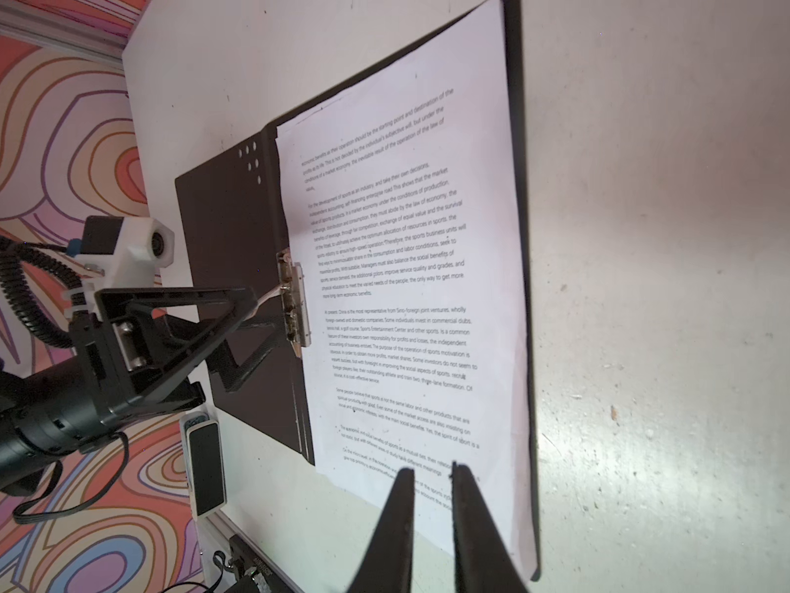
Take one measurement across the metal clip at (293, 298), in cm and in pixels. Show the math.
Physical span ≈ 9.9 cm
Edge pixels: (287, 248), (300, 357)
Span in the image = √((300 − 287)² + (357 − 248)²) = 110 px
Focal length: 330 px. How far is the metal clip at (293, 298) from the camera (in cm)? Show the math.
Distance from the camera = focal length × physical span ÷ span in the image = 330 × 9.9 ÷ 110 = 29.7 cm
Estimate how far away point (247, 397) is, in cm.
41.7
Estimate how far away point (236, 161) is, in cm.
34.8
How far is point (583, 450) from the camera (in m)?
0.173
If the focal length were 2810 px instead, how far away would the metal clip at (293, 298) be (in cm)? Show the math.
Distance from the camera = focal length × physical span ÷ span in the image = 2810 × 9.9 ÷ 110 = 252.9 cm
